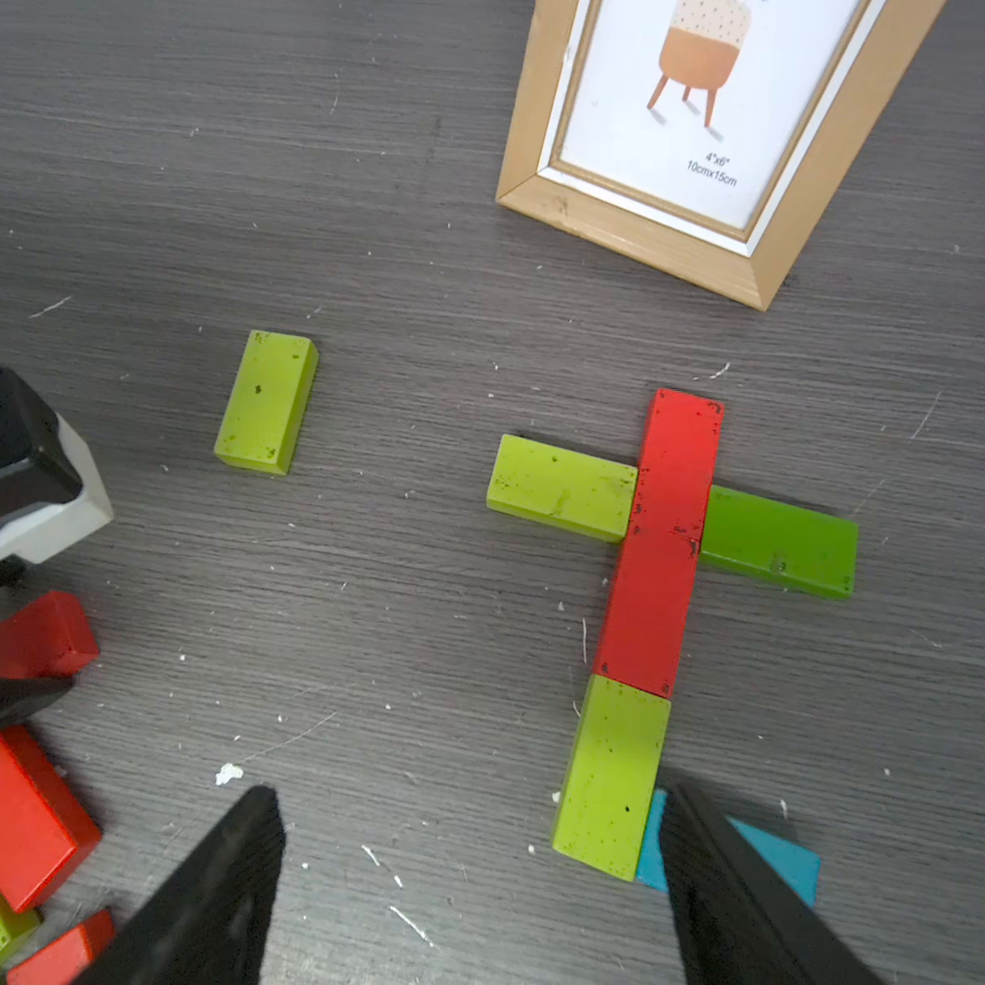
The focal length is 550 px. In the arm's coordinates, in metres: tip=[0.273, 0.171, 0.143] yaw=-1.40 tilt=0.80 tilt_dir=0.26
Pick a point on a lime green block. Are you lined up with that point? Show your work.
Lime green block: at (259, 425)
Spot straight below the gripper: (510, 750)
Error right in the image ≈ -0.110 m
Error up in the image ≈ 0.125 m
Image right, in the arm's axes = (cos(yaw), sin(yaw)) = (cos(-1.40), sin(-1.40)) = (0.170, -0.985)
Image up, in the arm's axes = (-sin(yaw), cos(yaw)) = (0.985, 0.170)
Move = error right * image right + error up * image up = -0.110 * (0.170, -0.985) + 0.125 * (0.985, 0.170) = (0.104, 0.130) m
New position = tip + move = (0.273, 0.171) + (0.104, 0.130) = (0.377, 0.301) m
Distance to move = sqrt(0.104^2 + 0.130^2) = 0.166 m
Lined up (within 0.02 m)? 0.166 >= 0.02, so no
